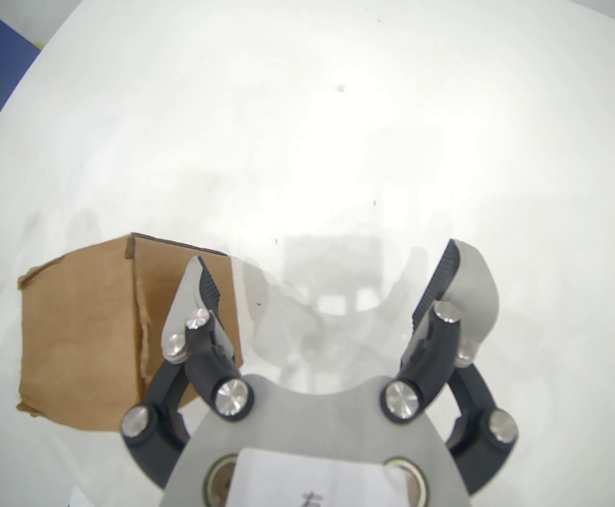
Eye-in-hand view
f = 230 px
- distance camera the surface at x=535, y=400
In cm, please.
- 12.8 cm
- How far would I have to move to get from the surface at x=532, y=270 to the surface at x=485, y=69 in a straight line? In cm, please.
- 15.8 cm
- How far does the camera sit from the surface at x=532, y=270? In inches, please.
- 5.6 in
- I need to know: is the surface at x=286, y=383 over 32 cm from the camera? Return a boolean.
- False
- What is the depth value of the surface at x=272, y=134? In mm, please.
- 196 mm
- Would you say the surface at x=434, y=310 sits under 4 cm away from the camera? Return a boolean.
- False
